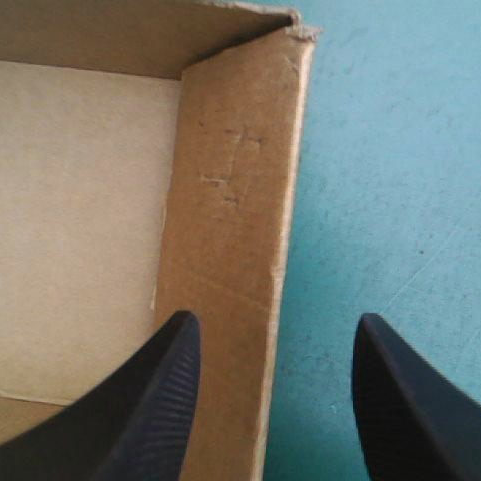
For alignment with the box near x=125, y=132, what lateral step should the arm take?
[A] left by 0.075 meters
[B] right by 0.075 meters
A
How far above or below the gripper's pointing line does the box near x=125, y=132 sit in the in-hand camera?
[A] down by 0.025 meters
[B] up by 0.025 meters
B
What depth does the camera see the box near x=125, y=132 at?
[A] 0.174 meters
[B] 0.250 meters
B
